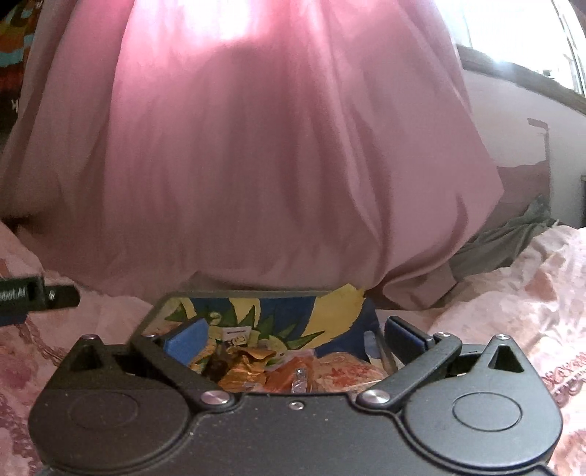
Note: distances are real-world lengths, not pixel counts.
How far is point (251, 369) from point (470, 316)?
1.048 feet

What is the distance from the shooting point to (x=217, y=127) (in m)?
0.536

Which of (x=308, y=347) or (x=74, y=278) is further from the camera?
(x=74, y=278)

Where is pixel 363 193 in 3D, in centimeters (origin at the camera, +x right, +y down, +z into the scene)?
(11.0, -9.6, 43.1)

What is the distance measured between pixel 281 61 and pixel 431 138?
12.29 inches

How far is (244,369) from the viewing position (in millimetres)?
287

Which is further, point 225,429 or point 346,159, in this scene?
point 346,159

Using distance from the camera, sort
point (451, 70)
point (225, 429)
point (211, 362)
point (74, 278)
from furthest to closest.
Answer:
1. point (74, 278)
2. point (451, 70)
3. point (211, 362)
4. point (225, 429)

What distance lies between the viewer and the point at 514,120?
1.578 feet

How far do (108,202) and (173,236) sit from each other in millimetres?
208

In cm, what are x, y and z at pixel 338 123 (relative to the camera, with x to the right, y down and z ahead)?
(6.6, -20.2, 39.4)

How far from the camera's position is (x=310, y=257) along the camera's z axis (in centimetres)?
51.4

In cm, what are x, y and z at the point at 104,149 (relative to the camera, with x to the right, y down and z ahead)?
(-47.2, -25.4, 51.9)

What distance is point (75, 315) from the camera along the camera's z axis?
41.1cm

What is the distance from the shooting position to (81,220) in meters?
0.643

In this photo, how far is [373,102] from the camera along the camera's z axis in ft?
1.287

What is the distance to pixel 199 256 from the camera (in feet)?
1.939

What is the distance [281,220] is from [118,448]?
51.4cm

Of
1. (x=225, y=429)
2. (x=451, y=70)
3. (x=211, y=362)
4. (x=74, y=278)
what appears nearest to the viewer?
(x=225, y=429)

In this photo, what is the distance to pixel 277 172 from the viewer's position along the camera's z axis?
522mm

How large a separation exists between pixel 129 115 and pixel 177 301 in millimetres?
438

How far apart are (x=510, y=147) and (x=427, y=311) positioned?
492mm

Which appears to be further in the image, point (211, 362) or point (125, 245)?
point (125, 245)
